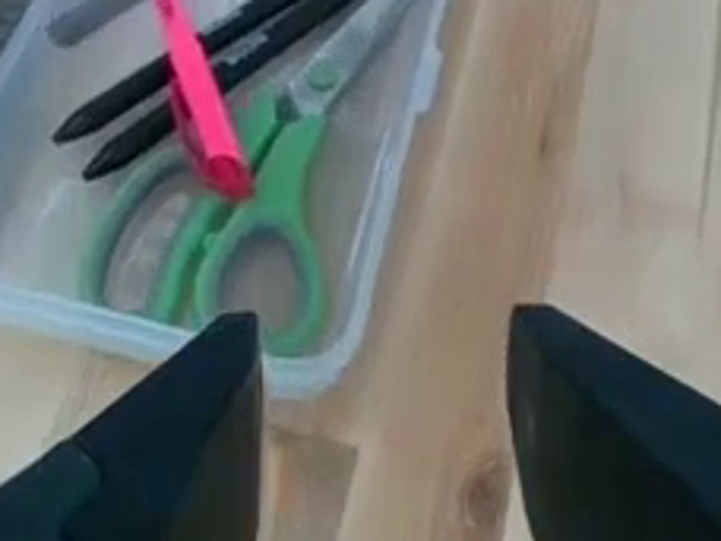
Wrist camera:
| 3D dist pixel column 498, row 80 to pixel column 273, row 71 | 80mm. |
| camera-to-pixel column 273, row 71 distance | 357mm. |
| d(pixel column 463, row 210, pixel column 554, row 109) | 54mm. |
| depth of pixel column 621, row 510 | 80mm. |
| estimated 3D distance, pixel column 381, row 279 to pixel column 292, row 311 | 32mm. |
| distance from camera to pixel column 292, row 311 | 311mm. |
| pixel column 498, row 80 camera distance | 365mm. |
